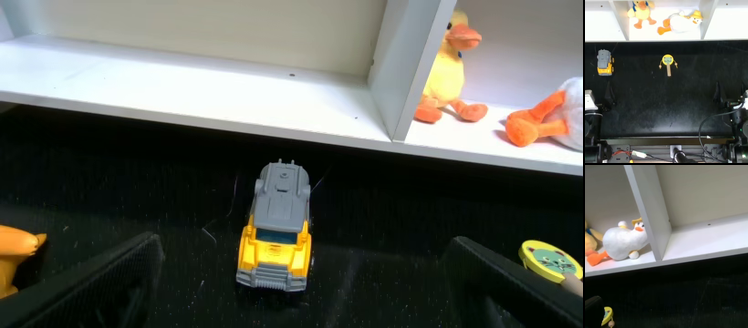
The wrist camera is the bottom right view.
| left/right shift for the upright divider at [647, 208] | Left: 2.4 inches |
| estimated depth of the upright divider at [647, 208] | 11.4 inches |
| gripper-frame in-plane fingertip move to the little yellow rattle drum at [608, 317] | Left: 5.9 inches and down: 7.9 inches |
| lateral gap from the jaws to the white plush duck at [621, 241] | Left: 5.0 inches |
